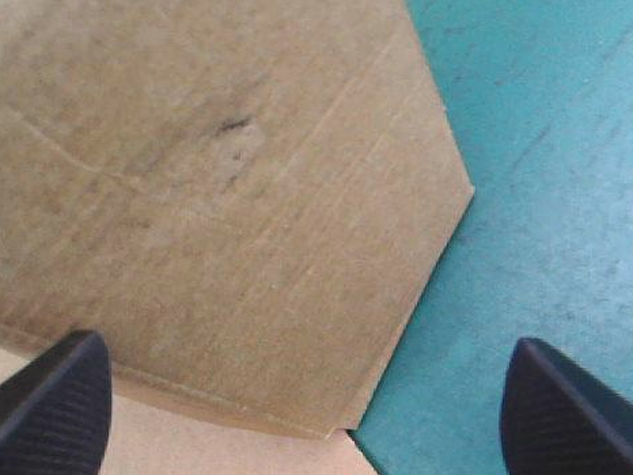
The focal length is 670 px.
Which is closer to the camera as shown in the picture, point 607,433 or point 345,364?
point 607,433

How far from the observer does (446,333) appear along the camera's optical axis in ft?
0.797

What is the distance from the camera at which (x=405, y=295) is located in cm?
23.5

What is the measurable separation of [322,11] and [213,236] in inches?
1.92

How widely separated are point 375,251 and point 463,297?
0.060m

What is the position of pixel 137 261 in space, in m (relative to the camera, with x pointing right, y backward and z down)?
(-0.033, -0.123, 0.004)

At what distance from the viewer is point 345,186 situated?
16.3 centimetres

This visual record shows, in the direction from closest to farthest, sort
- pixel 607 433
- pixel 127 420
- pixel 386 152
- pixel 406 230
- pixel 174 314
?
pixel 607 433 < pixel 174 314 < pixel 386 152 < pixel 406 230 < pixel 127 420

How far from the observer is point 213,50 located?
0.107 metres

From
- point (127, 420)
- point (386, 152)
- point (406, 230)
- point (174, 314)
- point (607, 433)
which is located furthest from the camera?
point (127, 420)

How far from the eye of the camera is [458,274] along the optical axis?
9.65 inches

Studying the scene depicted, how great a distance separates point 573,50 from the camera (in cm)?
24.4

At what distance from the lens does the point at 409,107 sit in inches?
6.51

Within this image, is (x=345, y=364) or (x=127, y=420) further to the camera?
(x=127, y=420)

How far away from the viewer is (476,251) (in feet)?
0.800

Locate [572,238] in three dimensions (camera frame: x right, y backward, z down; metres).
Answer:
(0.087, -0.232, 0.000)

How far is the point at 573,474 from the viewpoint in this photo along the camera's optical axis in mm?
97

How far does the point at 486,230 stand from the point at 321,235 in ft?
0.319

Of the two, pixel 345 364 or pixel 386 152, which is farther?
pixel 345 364

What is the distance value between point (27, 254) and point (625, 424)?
90mm

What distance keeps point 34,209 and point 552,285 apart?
18.0 cm

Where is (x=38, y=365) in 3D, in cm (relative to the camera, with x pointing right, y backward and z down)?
(-4.2, -10.2, 1.9)

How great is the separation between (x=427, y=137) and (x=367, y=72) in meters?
0.045
